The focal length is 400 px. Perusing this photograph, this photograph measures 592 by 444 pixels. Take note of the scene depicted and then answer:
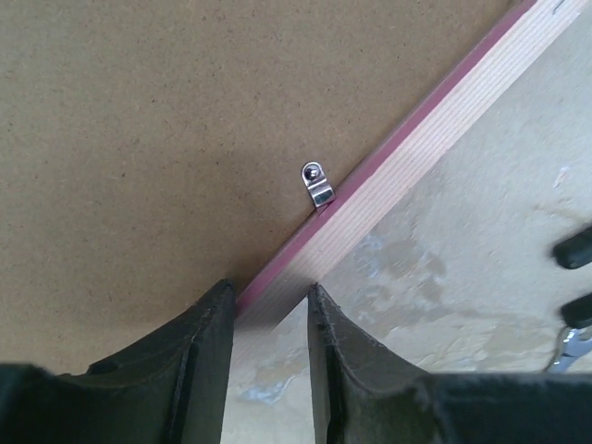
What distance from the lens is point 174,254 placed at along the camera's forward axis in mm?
143

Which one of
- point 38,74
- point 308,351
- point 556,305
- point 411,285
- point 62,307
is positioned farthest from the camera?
point 556,305

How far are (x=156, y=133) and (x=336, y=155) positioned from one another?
6.4cm

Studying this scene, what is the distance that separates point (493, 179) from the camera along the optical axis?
170 millimetres

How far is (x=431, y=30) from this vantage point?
0.141 meters

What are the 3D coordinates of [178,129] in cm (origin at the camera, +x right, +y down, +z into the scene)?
(-3.9, -3.1, 13.2)

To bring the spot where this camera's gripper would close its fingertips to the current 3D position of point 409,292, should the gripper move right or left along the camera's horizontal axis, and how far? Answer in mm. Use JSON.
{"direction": "right", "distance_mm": 61}

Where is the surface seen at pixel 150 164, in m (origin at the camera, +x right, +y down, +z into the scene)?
(-0.049, -0.019, 0.133)

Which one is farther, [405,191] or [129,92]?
[405,191]

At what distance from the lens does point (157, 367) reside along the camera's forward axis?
0.073 metres

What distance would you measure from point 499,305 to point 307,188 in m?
0.121

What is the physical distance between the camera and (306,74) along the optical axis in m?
0.137

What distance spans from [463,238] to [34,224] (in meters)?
0.167

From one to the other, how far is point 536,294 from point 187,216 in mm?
174

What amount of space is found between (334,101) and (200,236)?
0.225ft

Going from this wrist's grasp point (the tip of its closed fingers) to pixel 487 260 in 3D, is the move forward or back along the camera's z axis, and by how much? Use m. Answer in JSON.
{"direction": "forward", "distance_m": 0.037}

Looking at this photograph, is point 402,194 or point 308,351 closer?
point 308,351

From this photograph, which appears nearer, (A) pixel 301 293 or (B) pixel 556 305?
(A) pixel 301 293

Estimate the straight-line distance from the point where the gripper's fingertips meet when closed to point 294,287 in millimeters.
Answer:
10

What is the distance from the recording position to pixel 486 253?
0.183 meters

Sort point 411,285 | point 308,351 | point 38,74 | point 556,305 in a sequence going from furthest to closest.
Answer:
point 556,305
point 411,285
point 38,74
point 308,351

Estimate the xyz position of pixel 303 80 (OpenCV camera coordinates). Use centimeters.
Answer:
(0.3, -4.9, 13.7)

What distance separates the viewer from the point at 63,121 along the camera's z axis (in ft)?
0.395

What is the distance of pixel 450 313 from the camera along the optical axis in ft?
0.629

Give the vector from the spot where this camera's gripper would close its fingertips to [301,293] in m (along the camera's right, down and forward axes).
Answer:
(0.011, 0.003, 0.008)

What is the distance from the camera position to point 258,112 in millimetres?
138

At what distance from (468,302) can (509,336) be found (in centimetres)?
3.7
